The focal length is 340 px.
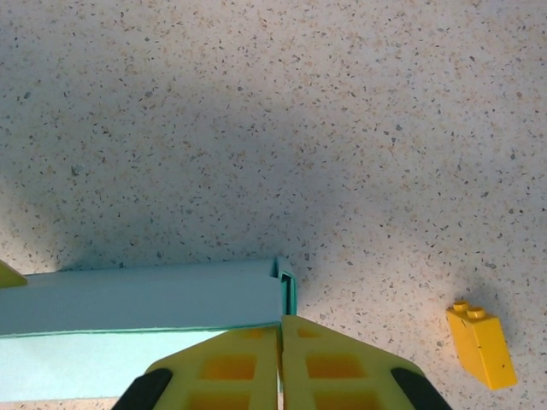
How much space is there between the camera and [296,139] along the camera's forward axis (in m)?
0.225

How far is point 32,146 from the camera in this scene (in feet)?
0.749

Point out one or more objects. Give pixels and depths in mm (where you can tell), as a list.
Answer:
- small yellow plastic toy brick [481, 341]: 185 mm
- box [137, 299]

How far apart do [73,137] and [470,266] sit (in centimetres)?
28.0

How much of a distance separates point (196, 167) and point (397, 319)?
166mm

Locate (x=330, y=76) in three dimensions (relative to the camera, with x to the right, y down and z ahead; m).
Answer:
(0.038, -0.090, 0.226)

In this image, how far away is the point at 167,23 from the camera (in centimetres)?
23.1

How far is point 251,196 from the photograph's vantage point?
0.223 m

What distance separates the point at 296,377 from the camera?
0.061 meters

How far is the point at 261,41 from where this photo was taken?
0.229m

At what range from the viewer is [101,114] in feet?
0.750

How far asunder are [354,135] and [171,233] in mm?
139

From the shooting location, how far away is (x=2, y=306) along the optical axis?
0.116 metres

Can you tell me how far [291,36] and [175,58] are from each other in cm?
8.1

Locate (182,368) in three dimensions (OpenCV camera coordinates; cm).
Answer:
(-1.8, 3.1, 6.4)
